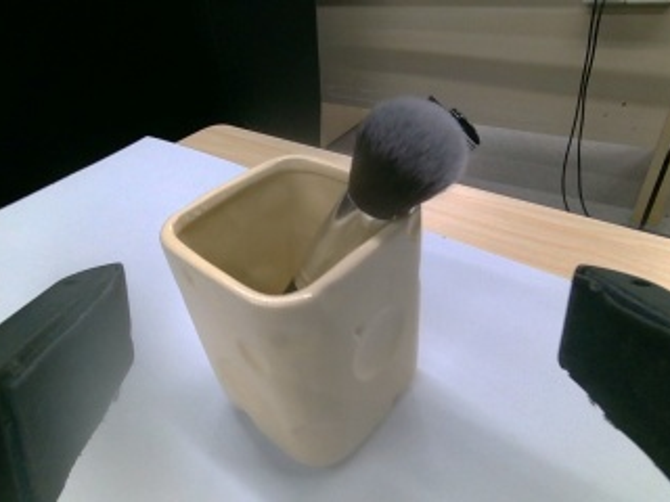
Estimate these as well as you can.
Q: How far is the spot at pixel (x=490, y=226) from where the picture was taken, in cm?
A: 36.4
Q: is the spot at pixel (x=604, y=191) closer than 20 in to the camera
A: Nope.
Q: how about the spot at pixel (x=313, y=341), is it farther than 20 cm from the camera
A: Nope.
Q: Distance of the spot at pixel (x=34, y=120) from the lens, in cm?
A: 68.0
